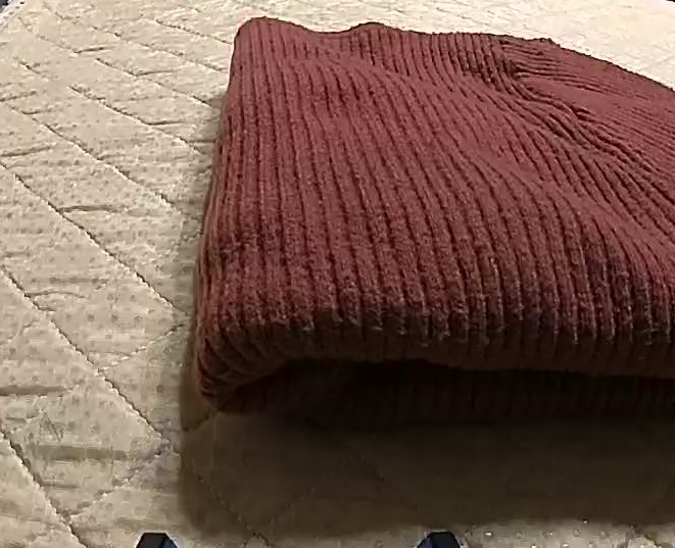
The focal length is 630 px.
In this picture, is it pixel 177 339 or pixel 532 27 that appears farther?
pixel 532 27

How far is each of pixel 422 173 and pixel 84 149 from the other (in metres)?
0.159

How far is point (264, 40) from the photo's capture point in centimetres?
23.9

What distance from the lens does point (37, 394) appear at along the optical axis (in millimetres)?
148

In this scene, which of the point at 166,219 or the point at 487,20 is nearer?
the point at 166,219

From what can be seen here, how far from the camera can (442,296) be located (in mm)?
122

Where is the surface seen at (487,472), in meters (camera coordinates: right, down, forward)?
(0.035, 0.045, 0.137)

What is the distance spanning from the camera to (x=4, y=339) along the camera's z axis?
162 mm

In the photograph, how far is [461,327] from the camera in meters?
0.121

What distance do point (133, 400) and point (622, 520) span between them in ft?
0.402

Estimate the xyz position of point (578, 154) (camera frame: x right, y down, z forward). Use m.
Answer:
(0.070, -0.037, 0.173)

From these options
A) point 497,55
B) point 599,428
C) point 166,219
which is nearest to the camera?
point 599,428

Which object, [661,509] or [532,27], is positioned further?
[532,27]

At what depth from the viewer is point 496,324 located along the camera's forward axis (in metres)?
0.122

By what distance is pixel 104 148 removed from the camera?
0.802 feet

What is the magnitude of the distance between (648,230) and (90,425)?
14.9cm

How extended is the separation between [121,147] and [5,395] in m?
0.129

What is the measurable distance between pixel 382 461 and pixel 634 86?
0.180 metres

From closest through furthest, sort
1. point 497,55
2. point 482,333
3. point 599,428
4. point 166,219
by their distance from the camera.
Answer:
1. point 482,333
2. point 599,428
3. point 166,219
4. point 497,55

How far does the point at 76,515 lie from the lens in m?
0.122

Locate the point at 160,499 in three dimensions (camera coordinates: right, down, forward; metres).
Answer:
(-0.039, 0.049, 0.128)

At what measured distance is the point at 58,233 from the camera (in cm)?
20.1

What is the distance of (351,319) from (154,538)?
0.056 m
